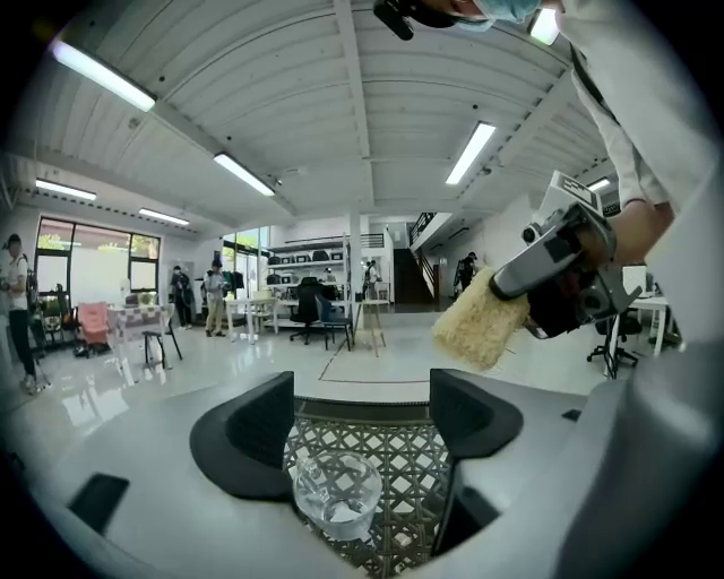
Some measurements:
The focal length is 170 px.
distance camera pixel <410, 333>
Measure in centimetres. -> 314.7 cm.
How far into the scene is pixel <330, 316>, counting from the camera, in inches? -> 109.2 in.
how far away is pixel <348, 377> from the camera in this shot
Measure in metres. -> 1.651 m.
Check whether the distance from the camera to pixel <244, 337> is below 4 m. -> Yes.
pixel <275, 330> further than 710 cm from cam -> No.
